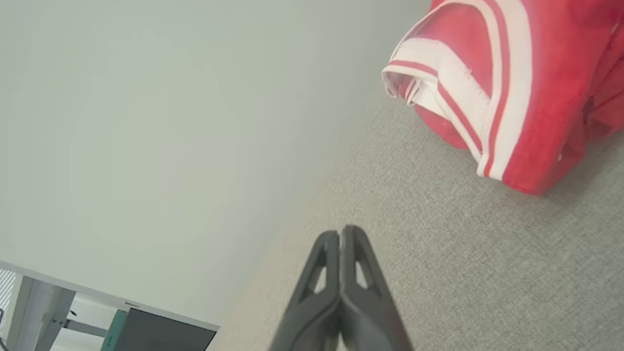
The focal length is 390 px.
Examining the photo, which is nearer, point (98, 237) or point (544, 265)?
point (544, 265)

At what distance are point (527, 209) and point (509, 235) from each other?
1.5cm

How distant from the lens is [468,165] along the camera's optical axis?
0.759 feet

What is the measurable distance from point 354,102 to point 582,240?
0.605 meters

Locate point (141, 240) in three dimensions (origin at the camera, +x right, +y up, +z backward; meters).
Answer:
(-0.367, -0.141, -0.865)

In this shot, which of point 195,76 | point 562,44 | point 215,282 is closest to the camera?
point 562,44

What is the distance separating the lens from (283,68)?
703mm

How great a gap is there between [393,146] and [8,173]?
76.9 centimetres

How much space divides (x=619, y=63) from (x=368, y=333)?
0.158 m

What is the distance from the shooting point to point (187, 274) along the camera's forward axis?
0.931 metres

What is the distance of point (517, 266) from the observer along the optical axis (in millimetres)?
178

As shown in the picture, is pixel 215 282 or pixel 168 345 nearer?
pixel 215 282

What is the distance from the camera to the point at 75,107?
0.707 meters

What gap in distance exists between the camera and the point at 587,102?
15.6 centimetres

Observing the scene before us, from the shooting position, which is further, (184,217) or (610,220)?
(184,217)

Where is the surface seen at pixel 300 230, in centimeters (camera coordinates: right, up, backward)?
(-1.3, -6.4, -46.0)

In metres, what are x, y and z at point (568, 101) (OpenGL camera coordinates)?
(0.101, 0.029, -0.148)

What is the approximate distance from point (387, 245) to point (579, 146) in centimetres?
13.6

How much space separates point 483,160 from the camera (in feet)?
0.591

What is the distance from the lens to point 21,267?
0.858 meters

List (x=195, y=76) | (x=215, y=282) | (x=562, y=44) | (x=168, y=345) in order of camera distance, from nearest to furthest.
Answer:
1. (x=562, y=44)
2. (x=195, y=76)
3. (x=215, y=282)
4. (x=168, y=345)

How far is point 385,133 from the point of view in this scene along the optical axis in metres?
0.353

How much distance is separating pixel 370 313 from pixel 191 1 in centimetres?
67.9
